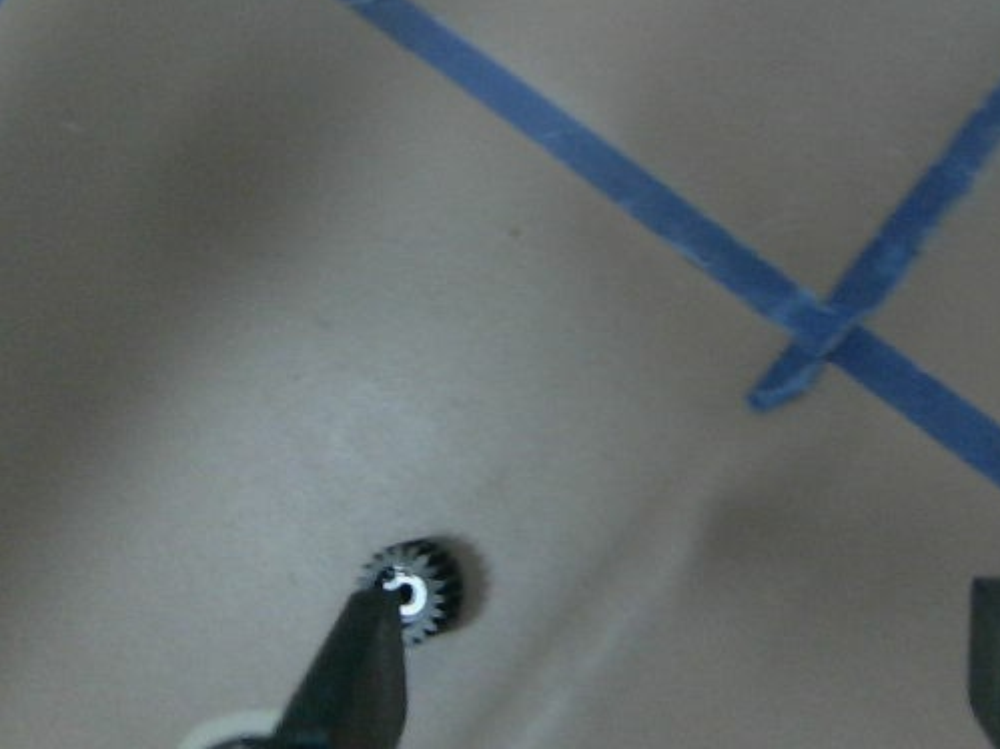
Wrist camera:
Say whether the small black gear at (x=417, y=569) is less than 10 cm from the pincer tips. Yes.
